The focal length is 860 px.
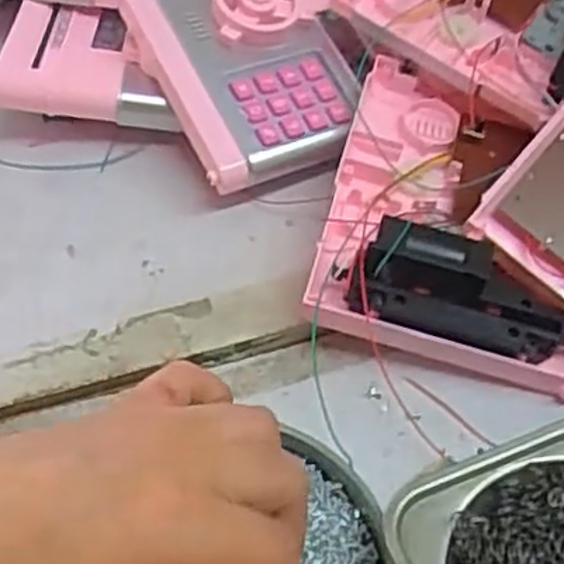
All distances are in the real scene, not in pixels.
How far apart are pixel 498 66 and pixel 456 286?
0.146 metres

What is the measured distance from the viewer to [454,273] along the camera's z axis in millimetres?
367

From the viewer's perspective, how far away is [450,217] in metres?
0.413

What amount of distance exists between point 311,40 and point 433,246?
166 millimetres

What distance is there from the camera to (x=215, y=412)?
30.4cm

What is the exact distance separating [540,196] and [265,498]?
7.76 inches

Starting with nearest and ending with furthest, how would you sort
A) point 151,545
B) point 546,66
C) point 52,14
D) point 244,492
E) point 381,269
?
point 151,545
point 244,492
point 381,269
point 546,66
point 52,14

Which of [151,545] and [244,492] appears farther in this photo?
[244,492]

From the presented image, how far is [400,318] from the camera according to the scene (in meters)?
0.374

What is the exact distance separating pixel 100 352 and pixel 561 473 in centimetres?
20.6

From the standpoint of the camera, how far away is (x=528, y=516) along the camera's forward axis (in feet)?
1.021

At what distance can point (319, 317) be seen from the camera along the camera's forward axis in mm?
381

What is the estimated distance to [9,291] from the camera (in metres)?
0.431

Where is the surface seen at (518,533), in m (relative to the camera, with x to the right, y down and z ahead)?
(0.084, 0.089, 0.306)

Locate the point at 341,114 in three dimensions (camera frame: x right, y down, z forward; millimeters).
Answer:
(32, -90, 460)

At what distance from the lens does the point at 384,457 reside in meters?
0.370

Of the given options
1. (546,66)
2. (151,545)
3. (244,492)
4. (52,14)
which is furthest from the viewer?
(52,14)

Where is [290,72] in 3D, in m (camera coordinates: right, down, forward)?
(0.005, -0.113, 0.462)

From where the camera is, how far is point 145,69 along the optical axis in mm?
476

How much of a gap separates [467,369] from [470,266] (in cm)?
5.1

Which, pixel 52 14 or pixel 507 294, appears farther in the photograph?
pixel 52 14

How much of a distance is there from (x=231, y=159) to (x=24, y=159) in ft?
0.432

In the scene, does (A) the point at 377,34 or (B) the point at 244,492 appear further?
(A) the point at 377,34
